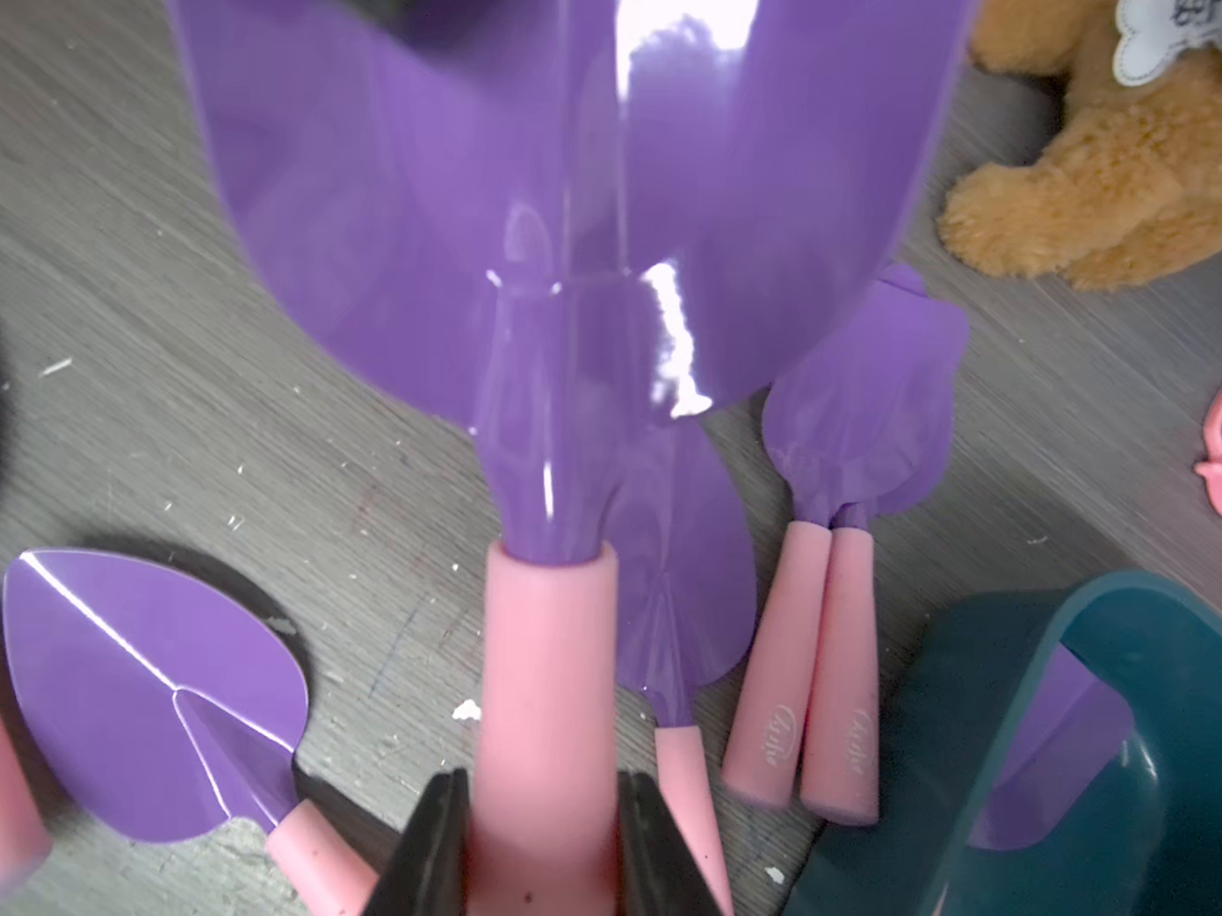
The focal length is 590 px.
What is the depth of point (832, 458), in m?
0.24
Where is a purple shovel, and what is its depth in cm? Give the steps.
Pixel: (857, 423)
Edges: (783, 804), (888, 269)
Size in pixels = √((888 - 783)² + (804 - 269)²) = 545 px
Real size ≈ 20.4 cm
Depth = focal length × real size / size in pixels = 590 × 20.4 / 545 = 22.1 cm
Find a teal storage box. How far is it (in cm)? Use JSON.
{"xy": [1209, 873], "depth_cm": 24.7}
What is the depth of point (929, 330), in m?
0.24
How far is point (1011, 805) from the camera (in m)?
0.24
